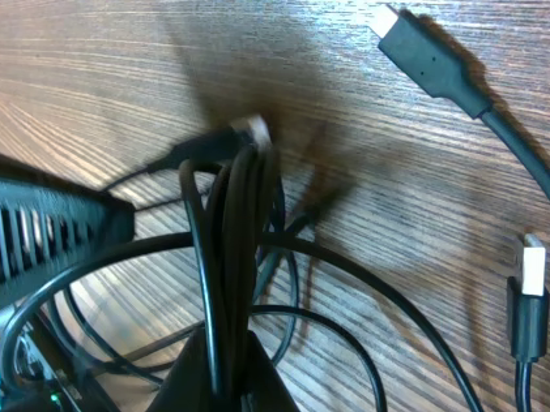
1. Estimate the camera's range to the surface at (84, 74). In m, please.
0.262
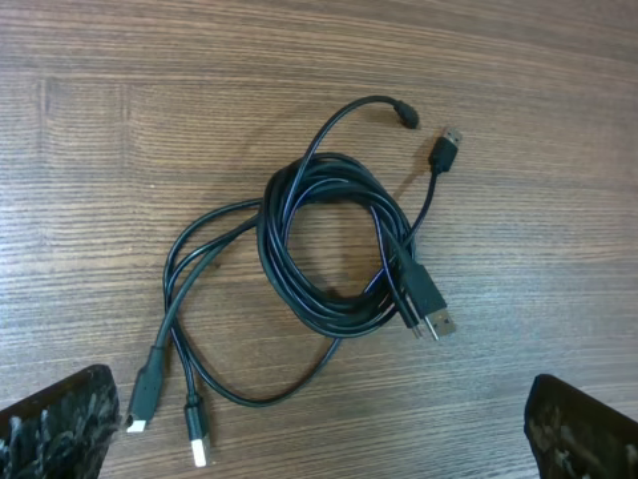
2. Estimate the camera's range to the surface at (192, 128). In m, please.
0.225
